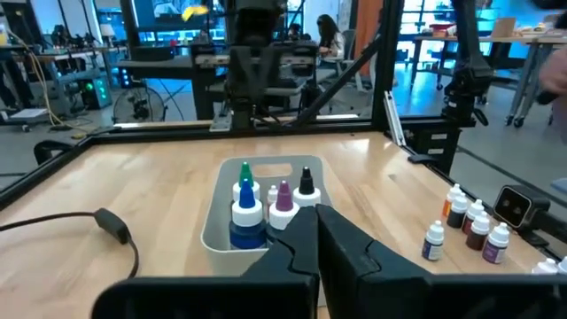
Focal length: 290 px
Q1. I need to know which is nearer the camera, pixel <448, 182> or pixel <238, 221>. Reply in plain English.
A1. Pixel <238, 221> is nearer.

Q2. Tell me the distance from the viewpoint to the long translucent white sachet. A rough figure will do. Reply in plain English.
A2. I can't find the long translucent white sachet in this picture.

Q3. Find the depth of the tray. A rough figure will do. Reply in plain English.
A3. Roughly 0.3 meters.

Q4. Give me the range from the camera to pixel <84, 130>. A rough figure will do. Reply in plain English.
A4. 3.1 meters or so.

